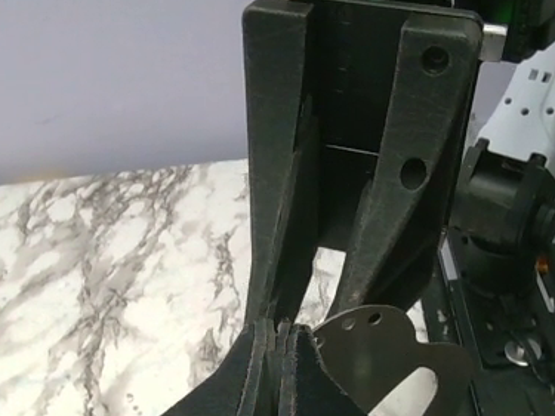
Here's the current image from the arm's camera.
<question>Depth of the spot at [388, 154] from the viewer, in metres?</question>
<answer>Approximately 0.18 metres.</answer>
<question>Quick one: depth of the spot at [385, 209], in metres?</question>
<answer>Approximately 0.18 metres.</answer>
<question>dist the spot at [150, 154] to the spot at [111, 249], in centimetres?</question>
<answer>Approximately 19 centimetres.</answer>
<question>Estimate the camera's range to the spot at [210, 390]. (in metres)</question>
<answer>Approximately 0.10 metres.</answer>
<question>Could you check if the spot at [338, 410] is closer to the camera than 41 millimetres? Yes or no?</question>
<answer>No.</answer>
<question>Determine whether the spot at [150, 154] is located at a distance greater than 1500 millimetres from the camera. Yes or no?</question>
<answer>No.</answer>
